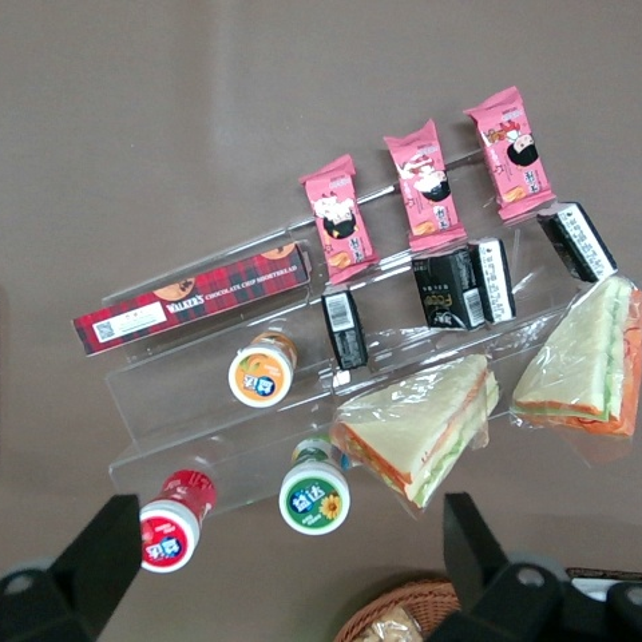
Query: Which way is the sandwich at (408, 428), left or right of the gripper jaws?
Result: Right
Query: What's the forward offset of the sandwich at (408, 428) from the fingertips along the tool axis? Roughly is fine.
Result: Approximately 9 in
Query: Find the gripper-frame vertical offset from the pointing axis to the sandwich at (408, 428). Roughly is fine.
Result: 2 in down
